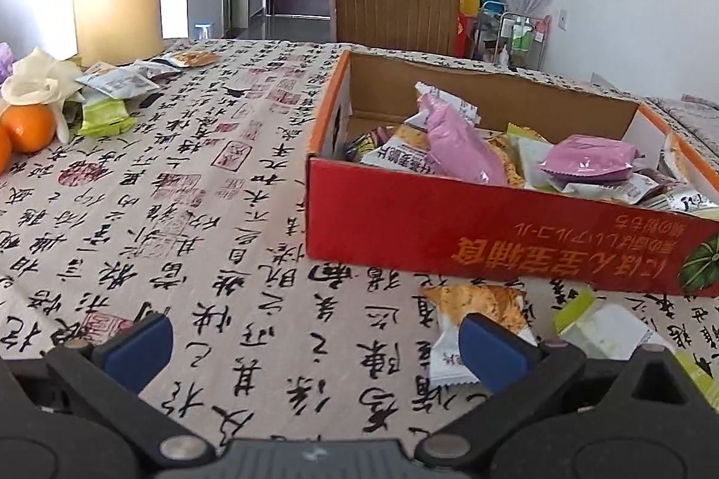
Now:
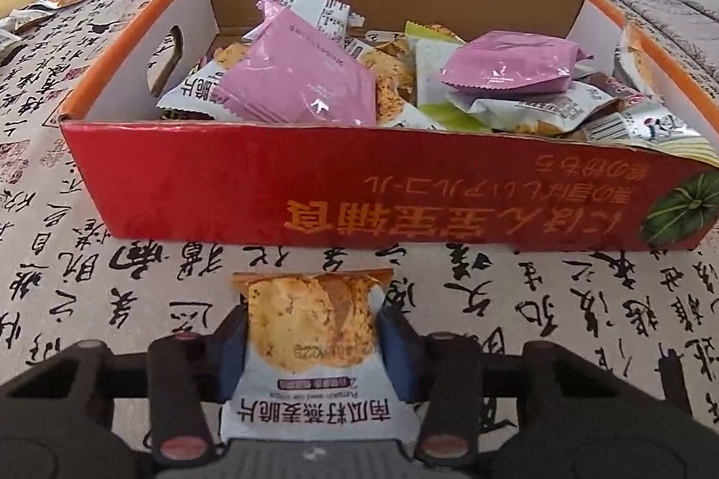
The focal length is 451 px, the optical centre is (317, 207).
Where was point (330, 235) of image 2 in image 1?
[479, 267]
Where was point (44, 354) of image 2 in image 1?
[259, 338]
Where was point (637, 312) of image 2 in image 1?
[677, 333]
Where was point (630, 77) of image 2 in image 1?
[671, 170]
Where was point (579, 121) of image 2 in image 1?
[638, 199]
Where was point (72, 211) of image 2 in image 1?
[262, 235]
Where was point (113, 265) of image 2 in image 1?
[312, 277]
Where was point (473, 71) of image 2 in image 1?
[566, 163]
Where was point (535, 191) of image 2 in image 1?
[614, 241]
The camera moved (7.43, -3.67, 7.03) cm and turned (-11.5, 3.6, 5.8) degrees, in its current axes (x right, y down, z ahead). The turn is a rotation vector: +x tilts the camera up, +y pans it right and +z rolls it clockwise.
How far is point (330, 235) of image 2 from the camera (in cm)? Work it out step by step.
Same point in image 1: (479, 267)
Lens distortion: too large to triangulate
Depth ≈ 18.8 cm
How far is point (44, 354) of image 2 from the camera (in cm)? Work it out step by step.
Same point in image 1: (259, 338)
Lens distortion: too large to triangulate
Depth ≈ 15.5 cm
